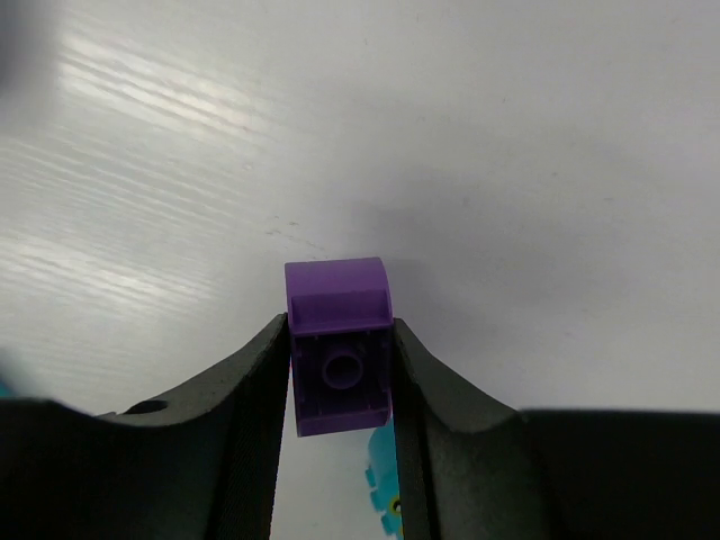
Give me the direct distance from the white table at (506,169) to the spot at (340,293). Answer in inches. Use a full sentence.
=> The vector from the white table at (506,169) to the spot at (340,293) has a length of 4.4 in.
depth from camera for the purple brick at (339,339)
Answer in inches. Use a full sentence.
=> Measured from the camera, the purple brick at (339,339) is 5.2 in away.
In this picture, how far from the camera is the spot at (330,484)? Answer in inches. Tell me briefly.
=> The depth of the spot at (330,484) is 8.9 in.
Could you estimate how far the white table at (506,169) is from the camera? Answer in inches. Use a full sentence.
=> In this image, the depth of the white table at (506,169) is roughly 7.8 in.
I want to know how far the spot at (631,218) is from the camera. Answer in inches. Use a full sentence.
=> The distance between the lens and the spot at (631,218) is 8.3 in.
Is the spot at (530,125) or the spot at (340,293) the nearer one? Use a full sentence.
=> The spot at (530,125) and the spot at (340,293) differ in depth, and the closer of them is the spot at (340,293).
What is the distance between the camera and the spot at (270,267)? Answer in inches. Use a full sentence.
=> The camera is separated from the spot at (270,267) by 7.7 in.
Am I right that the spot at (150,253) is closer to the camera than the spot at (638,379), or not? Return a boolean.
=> True
